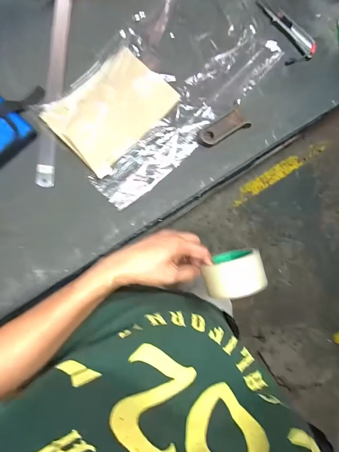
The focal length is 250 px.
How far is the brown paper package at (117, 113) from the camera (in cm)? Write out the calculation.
Opposite edges: (68, 147), (148, 67)
Real size ≈ 23.4 cm
Size in pixels = √((148 - 68)² + (147 - 67)²) = 113 px
Distance from the camera = focal length × real size / size in pixels = 250 × 23.4 / 113 = 51.8 cm
